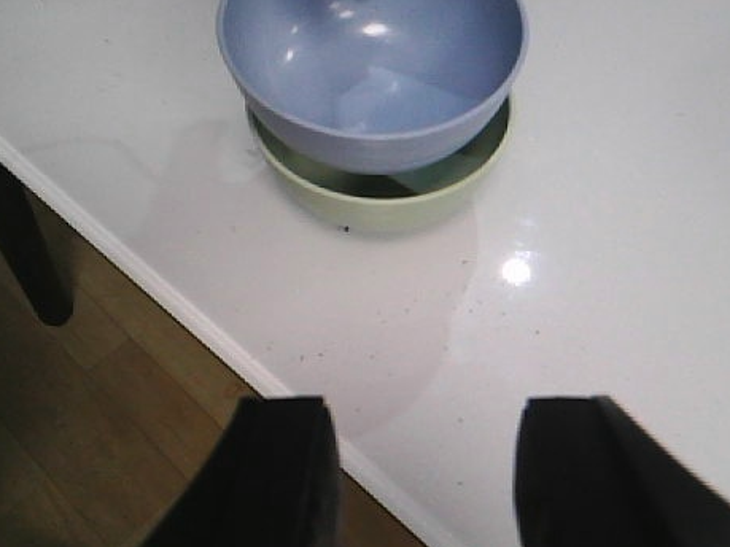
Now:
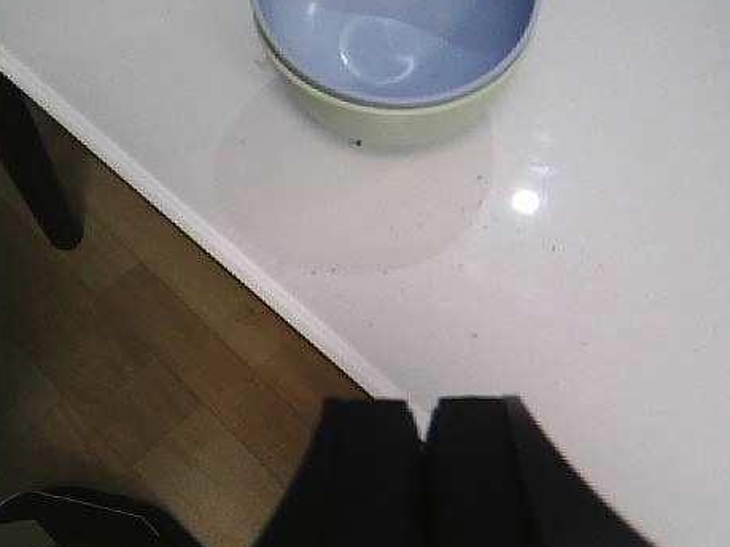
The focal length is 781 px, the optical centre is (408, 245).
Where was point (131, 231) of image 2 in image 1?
[121, 306]
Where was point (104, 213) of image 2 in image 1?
[94, 289]
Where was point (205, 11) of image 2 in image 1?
[199, 102]
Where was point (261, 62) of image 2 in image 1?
[252, 151]
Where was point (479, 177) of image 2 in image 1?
[464, 261]
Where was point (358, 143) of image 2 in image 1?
[346, 230]
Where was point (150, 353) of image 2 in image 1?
[137, 431]
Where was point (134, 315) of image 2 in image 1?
[122, 392]
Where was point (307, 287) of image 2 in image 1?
[295, 372]
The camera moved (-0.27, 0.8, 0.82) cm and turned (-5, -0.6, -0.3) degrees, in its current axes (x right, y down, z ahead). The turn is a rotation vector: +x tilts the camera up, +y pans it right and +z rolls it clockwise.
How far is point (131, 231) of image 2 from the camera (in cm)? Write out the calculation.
Match in image 1: (121, 306)
Lens distortion: small
With the camera's turn undone = (121, 306) rotated by (5, 0.6, 0.3) degrees = (131, 236)
Shift in y = 236 - 231 = 5 px, too small to triangulate
Estimated depth ≈ 119.9 cm
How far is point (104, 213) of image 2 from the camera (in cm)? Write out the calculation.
Match in image 1: (94, 289)
Lens distortion: small
With the camera's turn undone = (94, 289) rotated by (5, 0.6, 0.3) degrees = (104, 219)
Shift in y = 219 - 213 = 6 px, too small to triangulate
Estimated depth ≈ 121.3 cm
